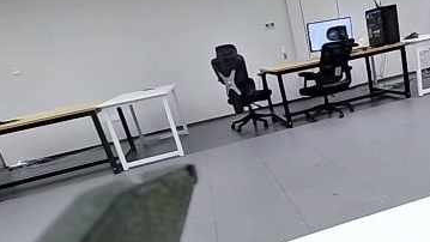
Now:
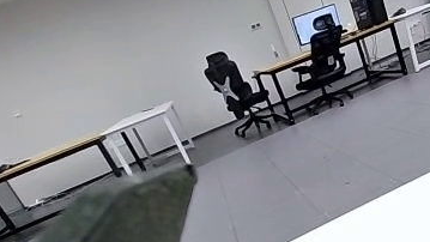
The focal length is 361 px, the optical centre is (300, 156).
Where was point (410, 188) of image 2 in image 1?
[403, 211]
